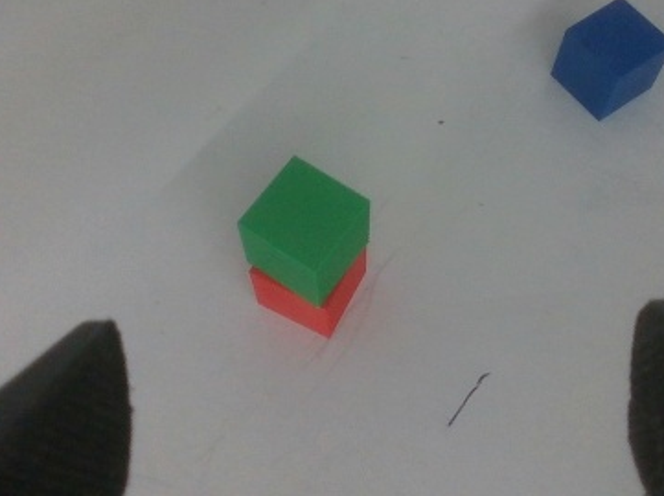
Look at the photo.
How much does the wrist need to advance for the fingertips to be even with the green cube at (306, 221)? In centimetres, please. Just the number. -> 28.0
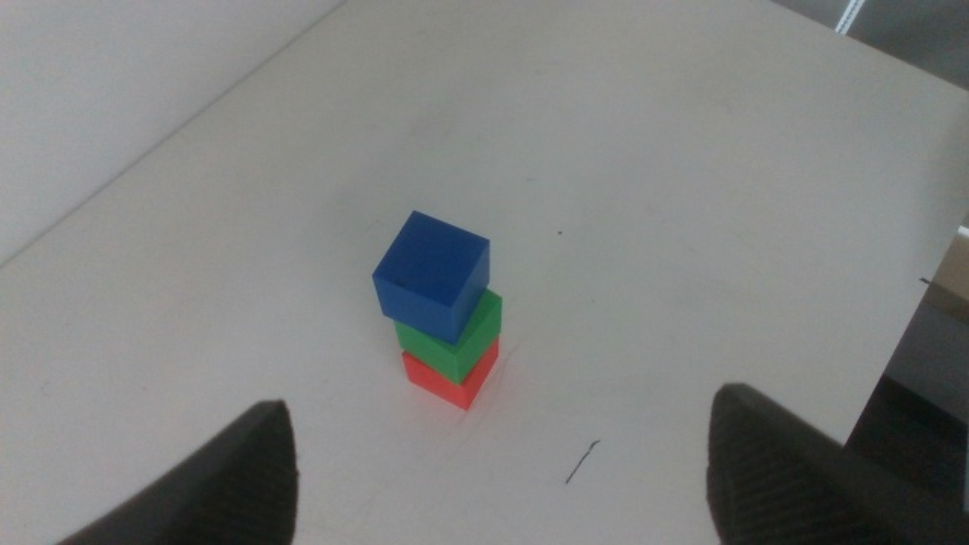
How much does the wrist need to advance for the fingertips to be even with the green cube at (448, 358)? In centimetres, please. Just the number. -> 27.7
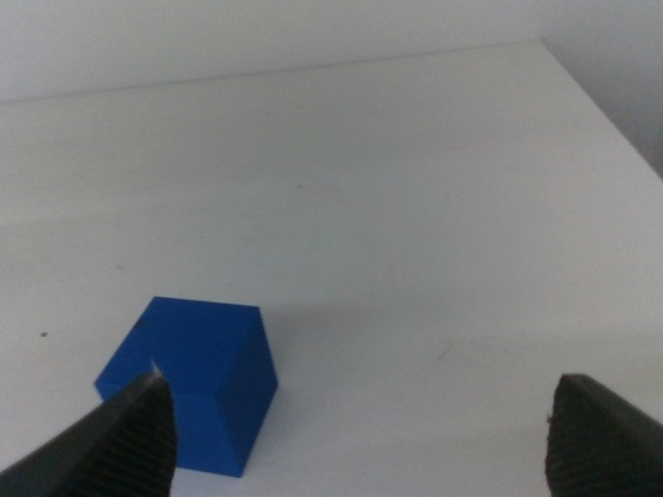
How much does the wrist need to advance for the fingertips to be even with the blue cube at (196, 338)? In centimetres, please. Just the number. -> 11.7
